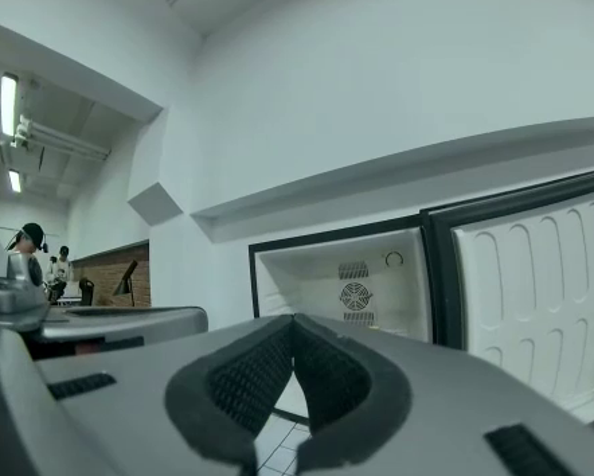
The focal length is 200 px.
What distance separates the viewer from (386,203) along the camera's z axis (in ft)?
2.294

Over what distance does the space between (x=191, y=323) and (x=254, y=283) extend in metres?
0.381

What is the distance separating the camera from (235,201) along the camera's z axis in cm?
84.4

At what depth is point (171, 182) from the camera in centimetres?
86.6

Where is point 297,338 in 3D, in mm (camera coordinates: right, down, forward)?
(0, 52, 102)

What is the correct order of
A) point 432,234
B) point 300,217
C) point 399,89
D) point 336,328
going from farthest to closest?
point 300,217
point 399,89
point 432,234
point 336,328

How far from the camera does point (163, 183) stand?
82.8 centimetres

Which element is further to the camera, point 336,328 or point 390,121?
point 390,121

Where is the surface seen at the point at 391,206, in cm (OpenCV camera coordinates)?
(34.4, -11.0, 69.1)

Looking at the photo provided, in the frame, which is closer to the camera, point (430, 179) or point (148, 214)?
point (430, 179)

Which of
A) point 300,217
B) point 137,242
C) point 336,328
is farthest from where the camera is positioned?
point 137,242

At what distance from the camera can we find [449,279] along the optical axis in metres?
0.250

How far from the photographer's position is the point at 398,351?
0.233 feet

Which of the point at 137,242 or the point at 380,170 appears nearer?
the point at 380,170

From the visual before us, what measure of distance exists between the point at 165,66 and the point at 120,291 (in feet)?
4.849

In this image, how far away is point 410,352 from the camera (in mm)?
69

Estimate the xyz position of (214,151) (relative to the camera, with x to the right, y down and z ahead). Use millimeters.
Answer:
(-408, -421, 900)

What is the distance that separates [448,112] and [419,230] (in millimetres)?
495

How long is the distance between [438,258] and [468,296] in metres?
0.071

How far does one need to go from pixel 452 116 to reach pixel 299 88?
0.595m

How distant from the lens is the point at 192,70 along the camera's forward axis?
1.077 meters

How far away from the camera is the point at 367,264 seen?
0.553m

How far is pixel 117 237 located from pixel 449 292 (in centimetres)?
218.3
